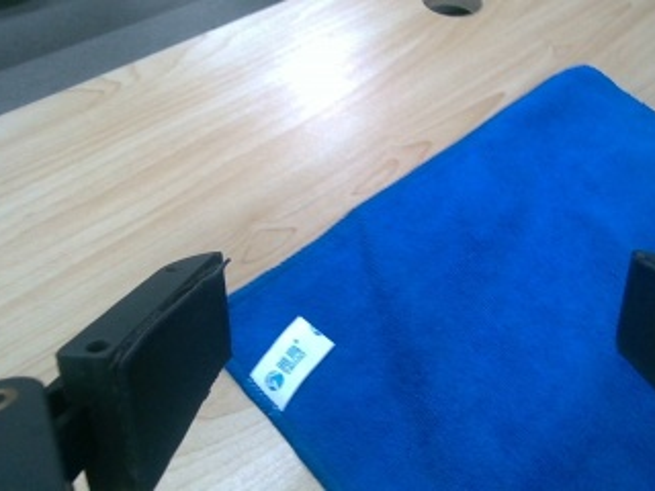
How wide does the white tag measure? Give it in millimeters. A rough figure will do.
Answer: 20 millimetres or so.
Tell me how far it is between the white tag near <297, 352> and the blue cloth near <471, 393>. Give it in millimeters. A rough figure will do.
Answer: I get 76 millimetres.
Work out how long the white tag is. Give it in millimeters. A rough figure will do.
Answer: Roughly 34 millimetres.
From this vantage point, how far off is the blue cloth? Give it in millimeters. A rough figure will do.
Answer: Maybe 184 millimetres.
